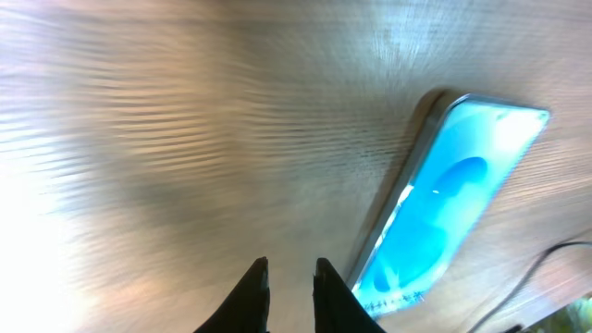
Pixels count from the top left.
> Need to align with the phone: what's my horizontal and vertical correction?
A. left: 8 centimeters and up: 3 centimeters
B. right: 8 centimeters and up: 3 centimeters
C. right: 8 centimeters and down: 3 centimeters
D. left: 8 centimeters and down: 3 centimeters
B
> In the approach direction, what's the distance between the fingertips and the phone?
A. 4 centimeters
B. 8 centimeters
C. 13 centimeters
A
